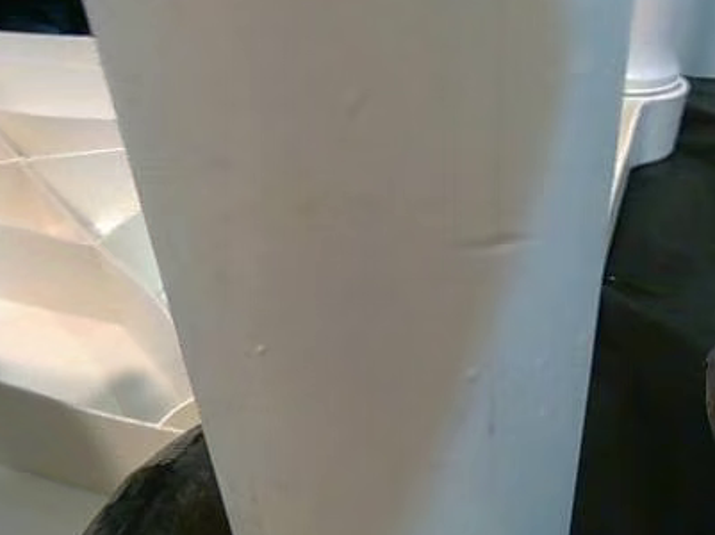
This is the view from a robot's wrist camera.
Operator: Looking at this photo, is the point at x=214, y=503 or the point at x=34, y=141 farther from where the picture was taken? Format: JSON
Robot: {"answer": "point at x=34, y=141"}
Operator: The point at x=243, y=512 vs the point at x=703, y=93: is the first one farther from the camera? Format: JSON
Robot: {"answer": false}
Operator: Which has the larger distance to the camera, the point at x=250, y=386 or the point at x=710, y=61? Format: JSON
Robot: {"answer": "point at x=710, y=61"}
Operator: Give the depth of the point at x=525, y=353 relative to the camera. Answer in mm. No need to be exact. Format: JSON
Robot: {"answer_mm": 54}
Operator: Any idea how far the point at x=703, y=93 is from the point at x=214, y=503? Answer in mm. No need to be exact. Format: JSON
Robot: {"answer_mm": 532}
Operator: The point at x=250, y=386 to the point at x=710, y=61, how far? Answer in mm. No need to be exact. Format: JSON
Robot: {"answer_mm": 527}
Operator: Taking depth into account, what's the distance between the point at x=243, y=512 and the point at x=525, y=353? Answer in mm. No need to be exact. Format: JSON
Robot: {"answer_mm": 29}
